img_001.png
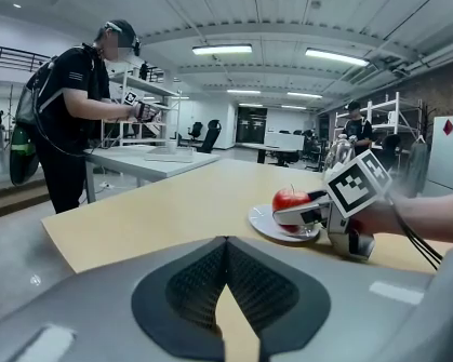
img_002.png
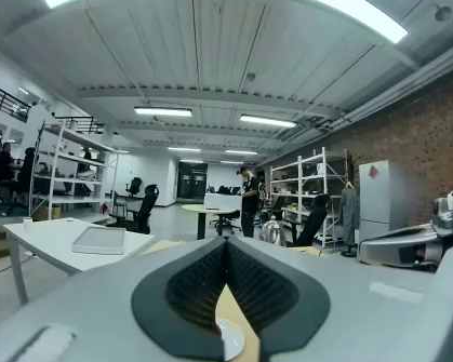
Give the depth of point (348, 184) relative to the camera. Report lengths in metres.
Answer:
about 2.51 metres
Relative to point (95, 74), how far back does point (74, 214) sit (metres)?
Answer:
about 0.77 metres
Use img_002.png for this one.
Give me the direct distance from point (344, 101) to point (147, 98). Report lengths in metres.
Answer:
about 3.87 metres
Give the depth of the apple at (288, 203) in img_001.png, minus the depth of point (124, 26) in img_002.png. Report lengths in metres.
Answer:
-0.92 metres
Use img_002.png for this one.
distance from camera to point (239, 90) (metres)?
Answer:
about 2.67 metres
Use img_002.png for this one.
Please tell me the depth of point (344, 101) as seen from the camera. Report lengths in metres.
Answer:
about 2.64 metres
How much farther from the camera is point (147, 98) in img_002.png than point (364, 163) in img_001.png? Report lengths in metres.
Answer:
2.44 metres
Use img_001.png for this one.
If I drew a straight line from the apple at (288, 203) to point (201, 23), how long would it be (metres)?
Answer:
about 3.36 metres
